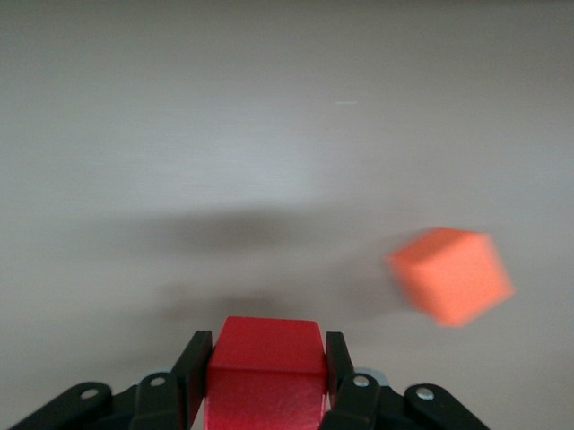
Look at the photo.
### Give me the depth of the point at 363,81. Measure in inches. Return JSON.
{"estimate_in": 10.7}

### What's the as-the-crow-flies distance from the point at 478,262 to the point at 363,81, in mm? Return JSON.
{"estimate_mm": 159}

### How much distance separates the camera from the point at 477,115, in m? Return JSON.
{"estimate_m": 0.286}

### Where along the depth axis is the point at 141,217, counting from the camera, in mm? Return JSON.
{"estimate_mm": 254}

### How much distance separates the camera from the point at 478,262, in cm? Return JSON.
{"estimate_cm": 23.7}

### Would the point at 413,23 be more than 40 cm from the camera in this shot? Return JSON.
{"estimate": false}

